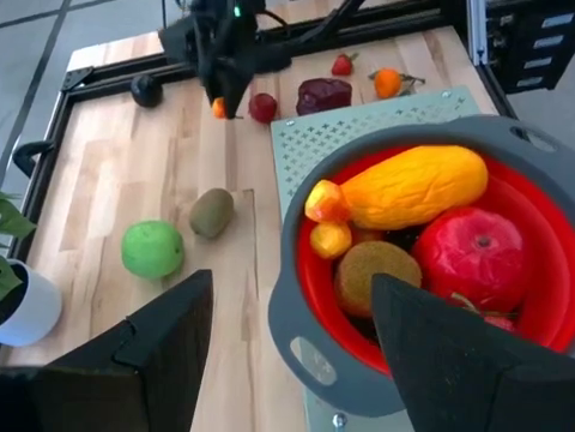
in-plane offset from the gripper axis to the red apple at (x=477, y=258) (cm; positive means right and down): [13.1, 5.2]
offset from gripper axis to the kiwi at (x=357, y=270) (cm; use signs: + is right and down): [5.6, 6.4]
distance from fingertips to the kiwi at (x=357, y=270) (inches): 6.3
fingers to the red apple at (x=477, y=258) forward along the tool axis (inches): 5.1
